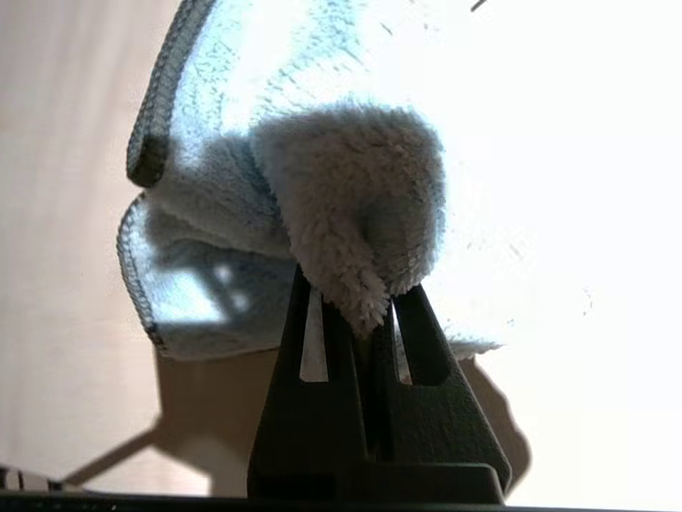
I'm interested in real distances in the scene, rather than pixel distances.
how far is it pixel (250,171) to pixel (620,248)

about 13.8 centimetres

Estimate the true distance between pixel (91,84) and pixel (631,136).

about 19.7 centimetres

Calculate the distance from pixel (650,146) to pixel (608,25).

about 4.4 centimetres

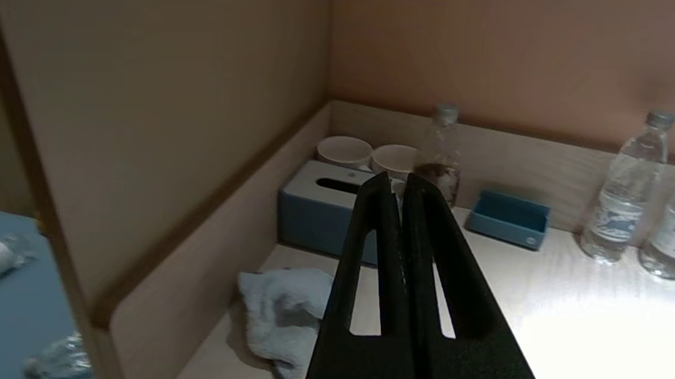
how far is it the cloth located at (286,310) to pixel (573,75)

about 51.0 centimetres

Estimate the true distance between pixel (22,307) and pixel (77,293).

about 61.6 centimetres

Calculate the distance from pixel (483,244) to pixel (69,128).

about 58.4 centimetres

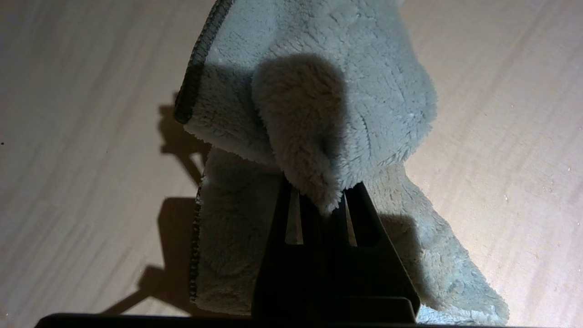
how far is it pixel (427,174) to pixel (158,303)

about 15.9 centimetres

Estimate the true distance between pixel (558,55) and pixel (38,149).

about 28.2 centimetres

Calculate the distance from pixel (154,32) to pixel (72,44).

about 4.2 centimetres

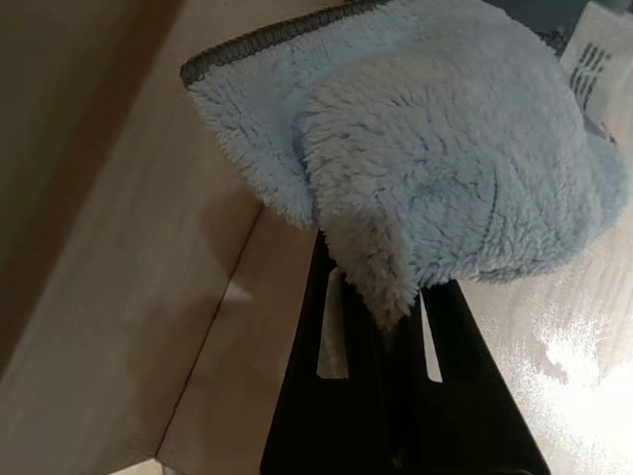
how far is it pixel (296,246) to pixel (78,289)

about 14.9 centimetres

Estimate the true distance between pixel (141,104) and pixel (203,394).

about 18.4 centimetres

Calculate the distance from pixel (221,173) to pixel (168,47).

about 8.3 centimetres

